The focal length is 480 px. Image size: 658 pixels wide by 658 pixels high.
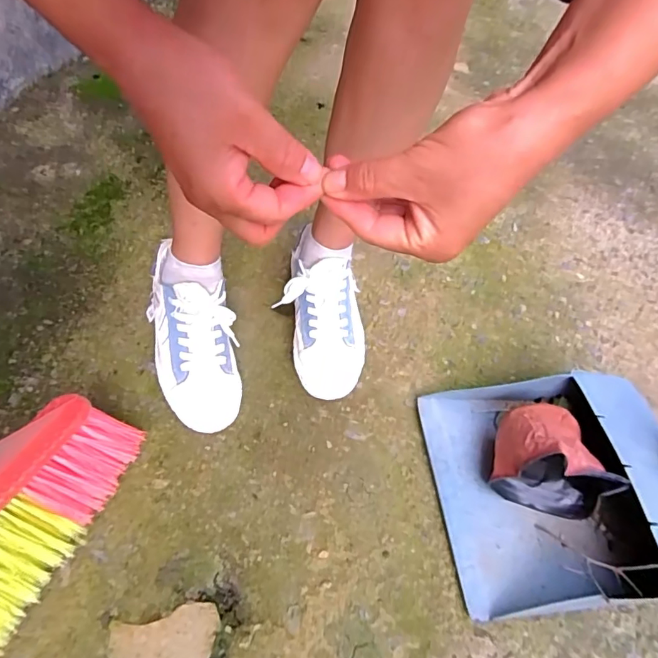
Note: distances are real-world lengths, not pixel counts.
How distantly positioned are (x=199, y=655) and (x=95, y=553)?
0.457ft

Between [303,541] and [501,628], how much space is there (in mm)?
210

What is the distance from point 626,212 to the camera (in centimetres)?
93.7

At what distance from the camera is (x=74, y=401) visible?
0.440m

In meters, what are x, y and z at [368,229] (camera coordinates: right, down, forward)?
(0.021, -0.056, 0.267)

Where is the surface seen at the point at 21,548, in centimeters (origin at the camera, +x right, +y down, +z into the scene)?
(-27.2, 19.3, 40.1)

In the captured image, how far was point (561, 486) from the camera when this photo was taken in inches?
22.08

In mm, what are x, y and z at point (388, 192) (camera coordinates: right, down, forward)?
(30, -72, 250)

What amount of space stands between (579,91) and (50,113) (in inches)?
34.15

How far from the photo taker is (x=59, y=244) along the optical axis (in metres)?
0.649

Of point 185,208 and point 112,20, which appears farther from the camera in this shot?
point 185,208

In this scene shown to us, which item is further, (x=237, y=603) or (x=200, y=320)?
(x=200, y=320)

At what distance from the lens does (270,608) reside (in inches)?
18.48

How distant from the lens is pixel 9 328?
22.20 inches

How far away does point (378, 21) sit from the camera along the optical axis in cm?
40.3

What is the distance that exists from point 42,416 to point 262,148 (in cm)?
35.2

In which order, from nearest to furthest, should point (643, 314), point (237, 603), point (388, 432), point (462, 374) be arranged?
1. point (237, 603)
2. point (388, 432)
3. point (462, 374)
4. point (643, 314)

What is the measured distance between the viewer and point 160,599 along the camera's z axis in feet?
1.488

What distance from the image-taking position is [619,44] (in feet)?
0.684

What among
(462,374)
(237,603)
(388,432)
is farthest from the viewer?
(462,374)

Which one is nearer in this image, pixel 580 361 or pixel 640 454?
pixel 640 454

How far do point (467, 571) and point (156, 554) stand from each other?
12.52 inches

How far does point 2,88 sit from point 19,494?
69.7 centimetres
